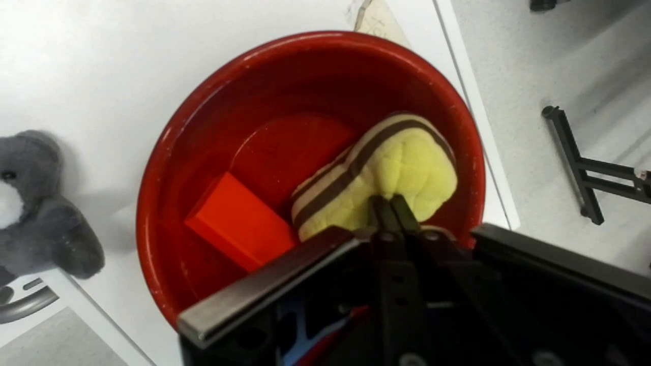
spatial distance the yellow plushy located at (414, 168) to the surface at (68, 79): 157 mm
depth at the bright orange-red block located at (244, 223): 181 mm
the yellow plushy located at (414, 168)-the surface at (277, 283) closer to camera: The surface at (277, 283)
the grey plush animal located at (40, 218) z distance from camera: 147 mm
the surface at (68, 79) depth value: 165 mm
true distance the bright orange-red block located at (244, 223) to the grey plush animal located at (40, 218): 81 mm
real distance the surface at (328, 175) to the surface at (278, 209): 39 mm
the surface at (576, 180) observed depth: 1393 mm
